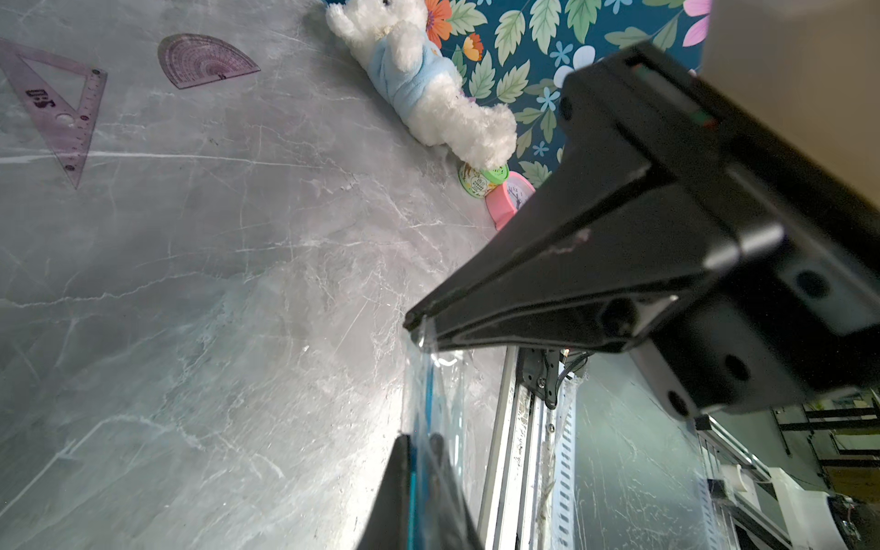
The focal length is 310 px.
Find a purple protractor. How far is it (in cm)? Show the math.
Pixel: (197, 60)
Edge pixels: (161, 65), (237, 48)
Size in the image = √((237 - 161)² + (65 - 48)²) = 78 px
Real size ≈ 8.3 cm
Depth = focal length × real size / size in the image = 310 × 8.3 / 78 = 33.0 cm
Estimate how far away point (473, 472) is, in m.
0.32
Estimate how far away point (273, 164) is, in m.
0.33
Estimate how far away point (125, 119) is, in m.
0.26
